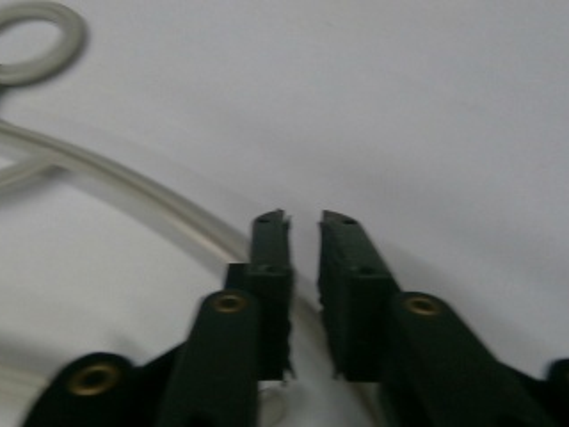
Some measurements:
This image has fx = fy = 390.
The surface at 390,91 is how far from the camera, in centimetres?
~19.7 centimetres

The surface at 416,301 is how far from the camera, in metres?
~0.074 metres

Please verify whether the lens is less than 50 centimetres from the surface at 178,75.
yes

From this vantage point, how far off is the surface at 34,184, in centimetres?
~17.3 centimetres

